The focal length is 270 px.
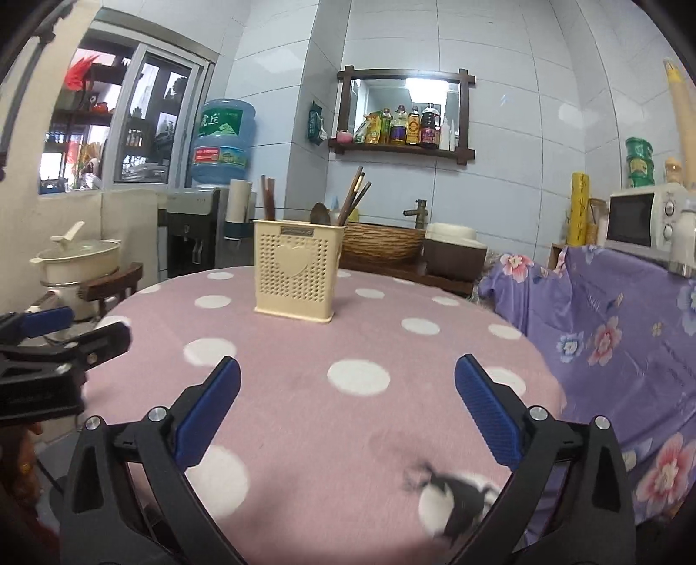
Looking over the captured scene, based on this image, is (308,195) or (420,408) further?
(308,195)

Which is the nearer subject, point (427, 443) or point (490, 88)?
point (427, 443)

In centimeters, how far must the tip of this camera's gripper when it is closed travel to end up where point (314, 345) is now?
23.1

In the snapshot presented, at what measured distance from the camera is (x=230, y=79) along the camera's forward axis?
1060mm

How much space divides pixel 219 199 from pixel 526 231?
4.684ft

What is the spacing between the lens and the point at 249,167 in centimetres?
111.6

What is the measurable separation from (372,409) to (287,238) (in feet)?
0.899

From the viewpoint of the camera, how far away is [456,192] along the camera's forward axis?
4.011ft

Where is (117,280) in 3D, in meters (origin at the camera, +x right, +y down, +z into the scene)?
(-0.531, -0.003, 0.447)

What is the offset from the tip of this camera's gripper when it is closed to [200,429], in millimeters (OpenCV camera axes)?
(-48, 11, -63)

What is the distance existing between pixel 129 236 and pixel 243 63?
1084 millimetres

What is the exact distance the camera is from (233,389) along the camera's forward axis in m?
0.097

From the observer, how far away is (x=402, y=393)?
0.261 meters

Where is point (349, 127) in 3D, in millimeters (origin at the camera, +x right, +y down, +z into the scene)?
(14, -865, 1330)

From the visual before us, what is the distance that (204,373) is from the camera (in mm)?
246

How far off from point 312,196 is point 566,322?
1289mm

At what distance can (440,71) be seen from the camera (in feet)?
3.485

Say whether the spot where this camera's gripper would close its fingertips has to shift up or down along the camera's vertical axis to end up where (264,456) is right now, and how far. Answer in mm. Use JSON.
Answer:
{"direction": "down", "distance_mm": 94}

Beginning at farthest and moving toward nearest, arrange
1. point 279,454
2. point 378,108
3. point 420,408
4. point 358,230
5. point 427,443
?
1. point 378,108
2. point 358,230
3. point 420,408
4. point 427,443
5. point 279,454

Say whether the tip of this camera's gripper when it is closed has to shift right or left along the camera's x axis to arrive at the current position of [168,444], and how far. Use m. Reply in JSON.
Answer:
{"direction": "left", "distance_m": 0.052}

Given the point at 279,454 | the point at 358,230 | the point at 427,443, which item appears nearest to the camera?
the point at 279,454

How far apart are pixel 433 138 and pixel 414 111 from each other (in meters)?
0.216

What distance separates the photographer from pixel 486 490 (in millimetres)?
132

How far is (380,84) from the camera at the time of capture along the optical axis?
121.1cm

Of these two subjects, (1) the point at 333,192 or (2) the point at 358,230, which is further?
(1) the point at 333,192

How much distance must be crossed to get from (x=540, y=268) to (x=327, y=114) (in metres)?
1.271

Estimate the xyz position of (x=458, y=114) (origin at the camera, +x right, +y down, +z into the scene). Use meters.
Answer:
(0.585, -0.880, 1.118)
